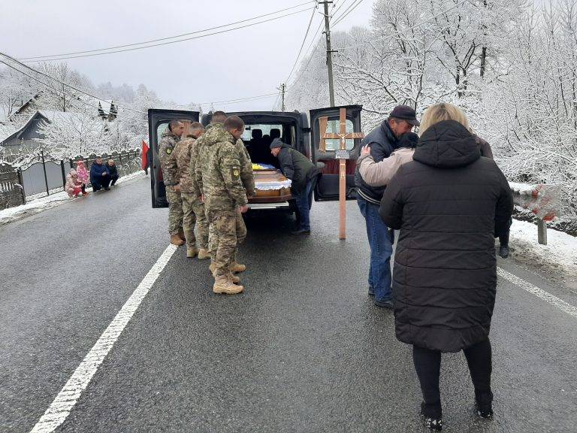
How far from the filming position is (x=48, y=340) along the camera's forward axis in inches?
143

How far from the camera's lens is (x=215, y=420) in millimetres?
2533

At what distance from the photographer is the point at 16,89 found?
236 ft

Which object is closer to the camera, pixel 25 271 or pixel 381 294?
pixel 381 294

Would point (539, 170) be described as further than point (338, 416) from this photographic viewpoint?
Yes

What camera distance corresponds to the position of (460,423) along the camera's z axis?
246 cm

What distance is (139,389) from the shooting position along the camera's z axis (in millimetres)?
2875

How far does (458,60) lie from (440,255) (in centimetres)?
2281

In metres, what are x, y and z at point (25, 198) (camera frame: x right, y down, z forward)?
(-8.66, -0.61, 13.65)

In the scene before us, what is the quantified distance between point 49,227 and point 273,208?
17.8ft

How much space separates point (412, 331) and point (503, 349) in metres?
1.44

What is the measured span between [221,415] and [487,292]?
1.75 metres

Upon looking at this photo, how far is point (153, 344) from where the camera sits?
3518mm

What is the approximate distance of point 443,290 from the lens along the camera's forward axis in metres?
2.25

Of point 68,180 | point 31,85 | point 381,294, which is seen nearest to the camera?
point 381,294

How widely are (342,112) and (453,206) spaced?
5.07m

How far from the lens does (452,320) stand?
7.38 ft

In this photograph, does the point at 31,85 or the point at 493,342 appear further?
the point at 31,85

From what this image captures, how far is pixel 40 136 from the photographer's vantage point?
4850cm

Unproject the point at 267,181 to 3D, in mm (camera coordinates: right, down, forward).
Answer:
(-365, -595, 7051)

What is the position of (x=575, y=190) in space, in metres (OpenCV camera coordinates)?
(5.11, -0.46, 7.38)

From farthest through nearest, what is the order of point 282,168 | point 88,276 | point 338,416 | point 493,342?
1. point 282,168
2. point 88,276
3. point 493,342
4. point 338,416

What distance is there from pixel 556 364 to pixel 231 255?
322 cm
